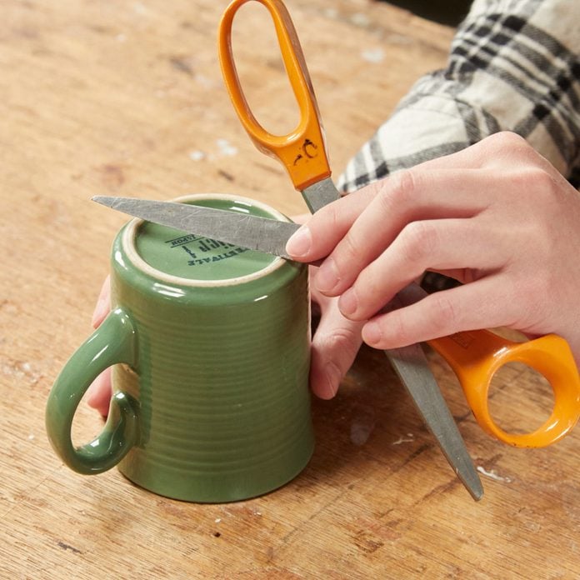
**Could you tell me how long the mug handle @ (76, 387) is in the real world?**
6.6 cm

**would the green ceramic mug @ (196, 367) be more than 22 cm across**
nope

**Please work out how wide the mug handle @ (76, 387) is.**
3.6 cm

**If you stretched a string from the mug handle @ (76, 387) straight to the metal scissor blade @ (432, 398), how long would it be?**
14.5 cm

